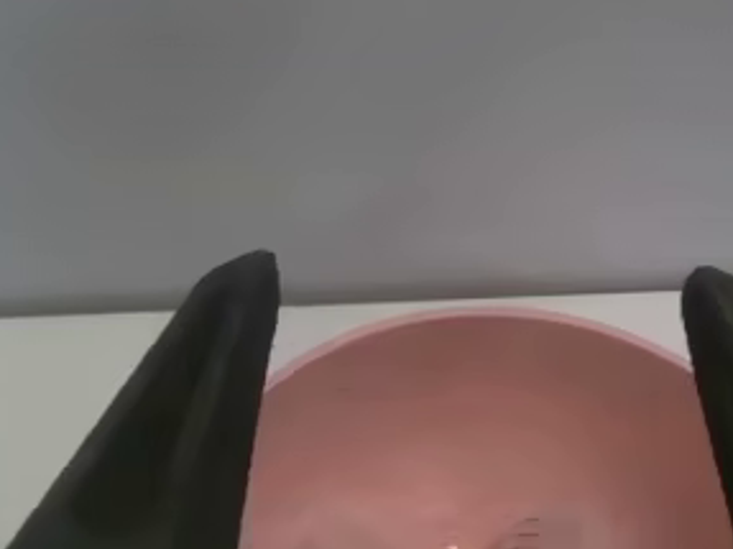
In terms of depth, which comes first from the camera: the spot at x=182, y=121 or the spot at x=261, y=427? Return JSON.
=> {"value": "spot at x=261, y=427"}
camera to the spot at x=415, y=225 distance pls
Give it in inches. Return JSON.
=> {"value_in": 10.7}
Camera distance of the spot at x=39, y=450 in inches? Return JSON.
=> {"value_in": 10.3}
